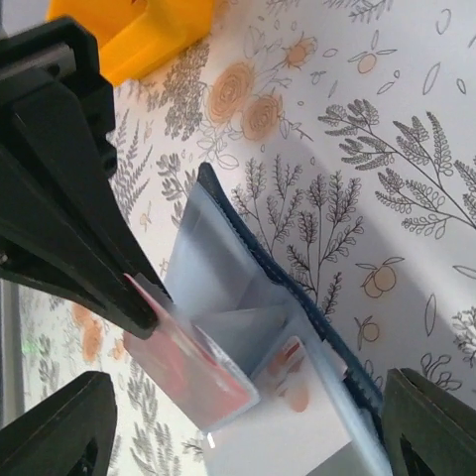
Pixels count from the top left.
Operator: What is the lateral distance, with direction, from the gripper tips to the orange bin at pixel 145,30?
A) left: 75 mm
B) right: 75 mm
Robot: A
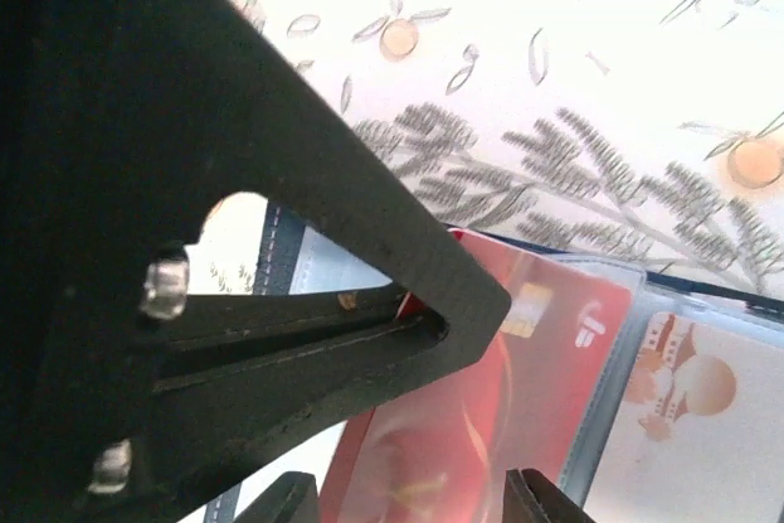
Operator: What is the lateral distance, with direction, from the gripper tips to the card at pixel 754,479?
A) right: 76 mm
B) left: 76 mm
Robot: A
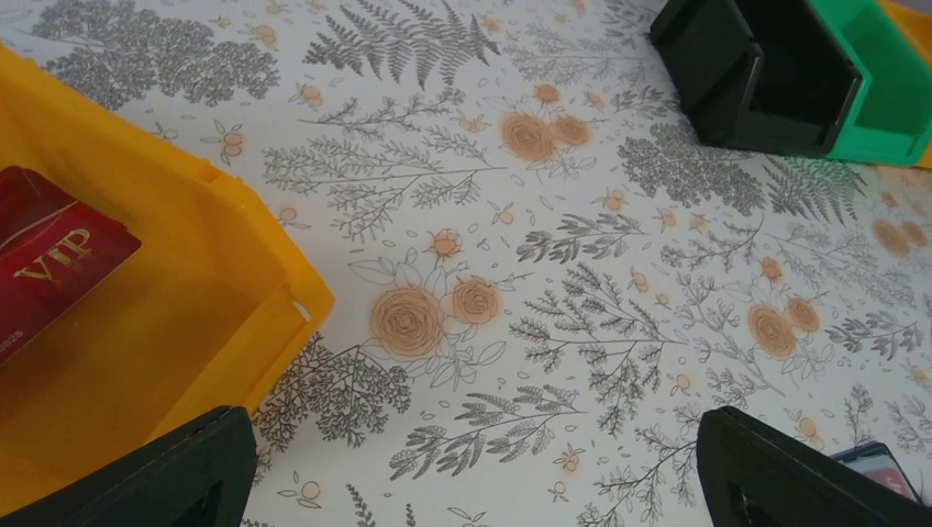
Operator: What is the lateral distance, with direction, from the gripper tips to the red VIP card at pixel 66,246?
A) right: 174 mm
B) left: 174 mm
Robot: B
